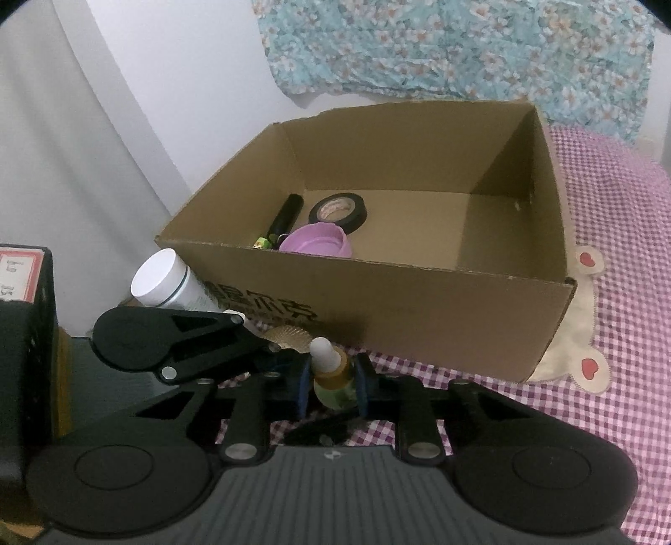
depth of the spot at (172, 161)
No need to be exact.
75 centimeters
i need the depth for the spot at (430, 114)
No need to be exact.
27 centimeters
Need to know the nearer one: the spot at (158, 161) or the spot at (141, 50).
the spot at (141, 50)
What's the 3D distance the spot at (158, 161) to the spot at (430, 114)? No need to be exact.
83 centimeters
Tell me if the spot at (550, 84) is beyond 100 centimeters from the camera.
no
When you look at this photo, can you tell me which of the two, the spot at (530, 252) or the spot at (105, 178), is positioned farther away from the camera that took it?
the spot at (105, 178)
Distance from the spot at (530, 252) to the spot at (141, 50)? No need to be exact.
97 centimeters
